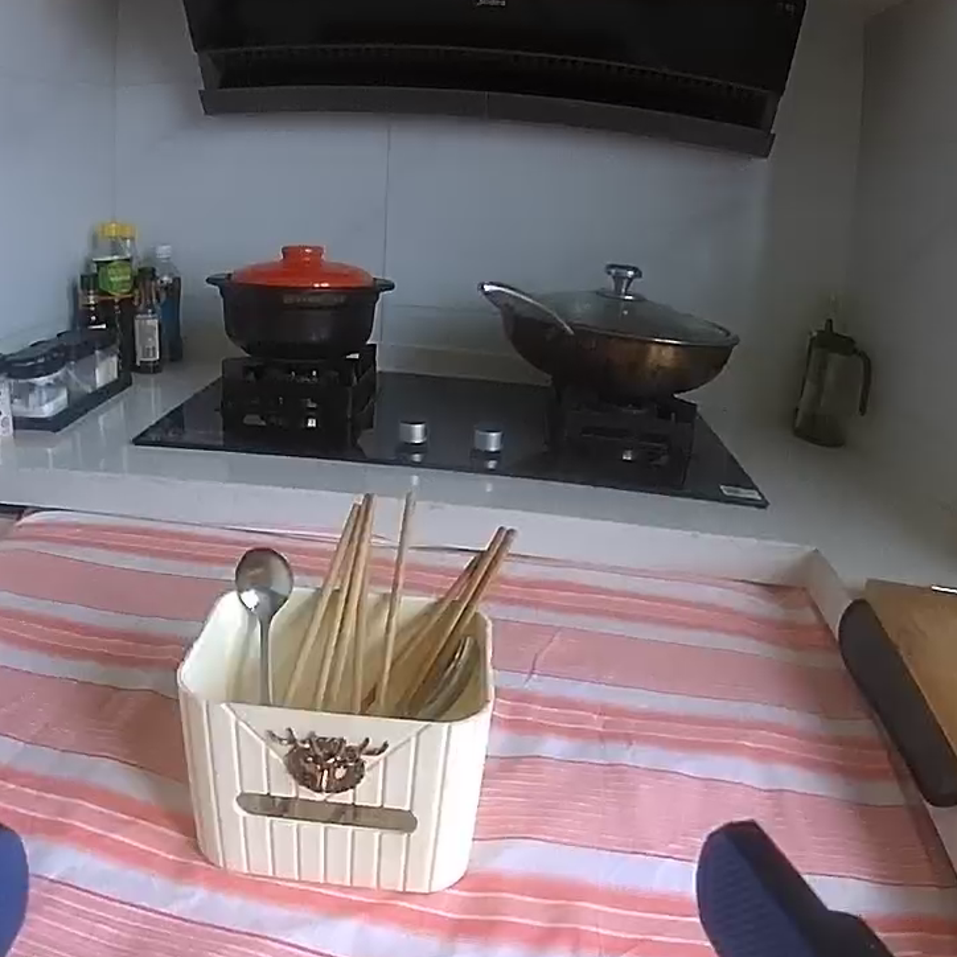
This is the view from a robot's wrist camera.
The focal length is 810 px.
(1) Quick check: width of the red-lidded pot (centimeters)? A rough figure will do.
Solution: ~21 centimetres.
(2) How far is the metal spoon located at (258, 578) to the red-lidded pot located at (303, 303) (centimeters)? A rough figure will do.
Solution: ~61 centimetres.
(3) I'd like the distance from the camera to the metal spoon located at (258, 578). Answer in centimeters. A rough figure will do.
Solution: ~49 centimetres.
